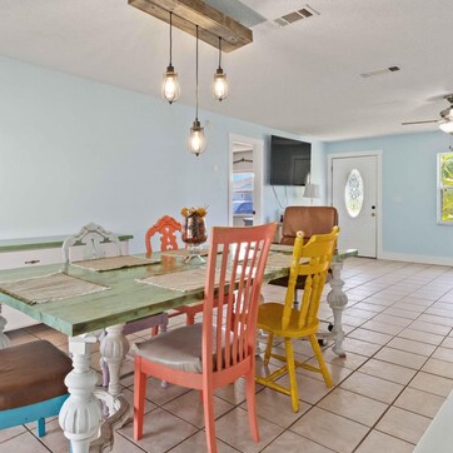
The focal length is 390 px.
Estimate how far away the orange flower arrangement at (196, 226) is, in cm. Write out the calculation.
Opposite edges: (193, 206), (195, 245)
True span ~ 23.2 cm
Apparent span = sqrt((195 - 193)**2 + (245 - 206)**2) = 39 px
Distance = focal length * true span / apparent span = 390 * 23.2 / 39 = 232.0 cm
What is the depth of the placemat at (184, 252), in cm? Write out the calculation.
Opposite edges: (161, 252), (208, 252)
True span ~ 32.8 cm
Apparent span = 208 - 161 = 47 px
Distance = focal length * true span / apparent span = 390 * 32.8 / 47 = 272.2 cm
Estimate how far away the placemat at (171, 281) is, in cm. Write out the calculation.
Opposite edges: (136, 282), (206, 271)
True span ~ 33.6 cm
Apparent span = sqrt((206 - 136)**2 + (282 - 271)**2) = 71 px
Distance = focal length * true span / apparent span = 390 * 33.6 / 71 = 184.6 cm
